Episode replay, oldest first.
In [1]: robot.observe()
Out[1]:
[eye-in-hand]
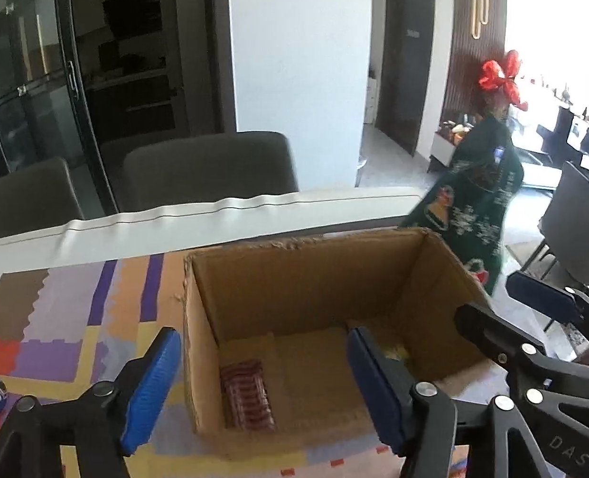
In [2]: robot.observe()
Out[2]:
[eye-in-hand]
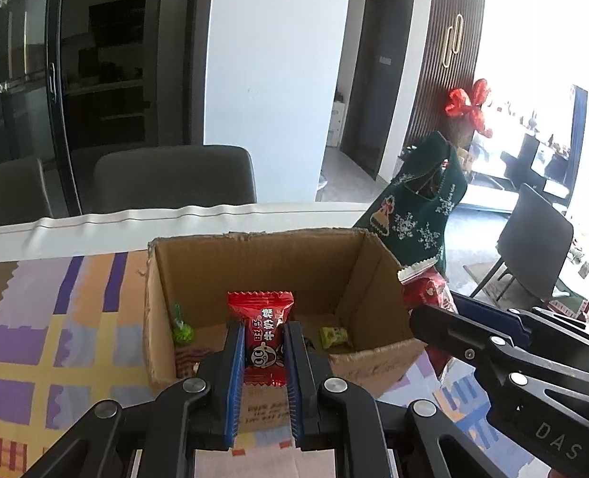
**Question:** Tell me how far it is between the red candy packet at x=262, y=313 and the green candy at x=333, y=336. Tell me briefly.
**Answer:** The distance is about 25.8 cm.

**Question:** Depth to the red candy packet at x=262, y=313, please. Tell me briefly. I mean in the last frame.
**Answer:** Looks like 12.2 cm.

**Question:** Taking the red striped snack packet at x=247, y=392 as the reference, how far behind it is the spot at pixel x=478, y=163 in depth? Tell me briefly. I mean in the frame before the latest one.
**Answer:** Just about 4.4 cm.

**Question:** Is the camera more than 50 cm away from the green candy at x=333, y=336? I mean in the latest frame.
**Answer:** No.

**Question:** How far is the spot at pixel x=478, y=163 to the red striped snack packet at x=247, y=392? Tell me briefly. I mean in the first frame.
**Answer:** The distance is about 38.5 cm.

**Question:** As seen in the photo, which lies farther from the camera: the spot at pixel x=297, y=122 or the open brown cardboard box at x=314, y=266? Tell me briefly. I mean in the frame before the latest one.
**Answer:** Probably the spot at pixel x=297, y=122.

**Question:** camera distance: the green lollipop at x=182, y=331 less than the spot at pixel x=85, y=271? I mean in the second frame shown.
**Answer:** Yes.

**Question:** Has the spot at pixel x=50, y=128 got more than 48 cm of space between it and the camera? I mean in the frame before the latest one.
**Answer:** Yes.

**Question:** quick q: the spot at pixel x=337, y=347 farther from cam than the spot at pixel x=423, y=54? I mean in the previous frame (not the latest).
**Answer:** No.

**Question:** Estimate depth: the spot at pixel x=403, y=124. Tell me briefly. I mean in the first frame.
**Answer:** Looks like 308.6 cm.

